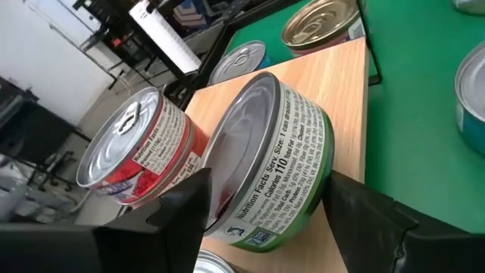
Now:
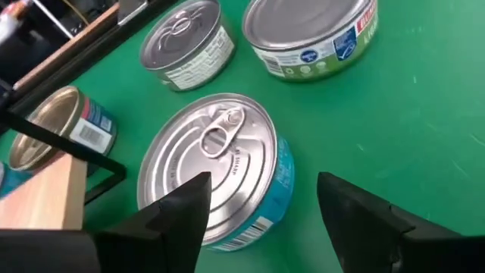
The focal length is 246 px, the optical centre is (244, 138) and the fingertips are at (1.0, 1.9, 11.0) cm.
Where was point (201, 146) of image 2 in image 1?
out of view
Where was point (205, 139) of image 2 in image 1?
out of view
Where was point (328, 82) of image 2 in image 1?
out of view
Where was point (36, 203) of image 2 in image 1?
[324, 73]
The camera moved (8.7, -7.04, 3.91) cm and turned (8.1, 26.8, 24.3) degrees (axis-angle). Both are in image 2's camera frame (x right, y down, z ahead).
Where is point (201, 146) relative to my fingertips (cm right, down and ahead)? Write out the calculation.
In image 1: out of view, so can't triangulate
Depth by eye: about 13.5 cm
Right of the camera = (x - centre x) * depth / focal length = (201 - 244) * 13.5 / 246 = -2.4 cm
Down from the camera = (y - centre y) * depth / focal length = (146 - 138) * 13.5 / 246 = 0.4 cm
From the fingertips = (right, down, depth) - fingertips = (-2.4, 0.4, 13.5) - (1.0, 1.9, 11.0) = (-3.4, -1.5, 2.5) cm
Between the fingers? no
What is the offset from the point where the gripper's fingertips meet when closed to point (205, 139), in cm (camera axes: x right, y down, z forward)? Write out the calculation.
In image 1: out of view, so can't triangulate
Depth by eye: about 13.8 cm
Right of the camera = (x - centre x) * depth / focal length = (205 - 244) * 13.8 / 246 = -2.2 cm
Down from the camera = (y - centre y) * depth / focal length = (139 - 138) * 13.8 / 246 = 0.1 cm
From the fingertips = (right, down, depth) - fingertips = (-2.2, 0.1, 13.8) - (1.0, 1.9, 11.0) = (-3.2, -1.8, 2.8) cm
Between the fingers? no
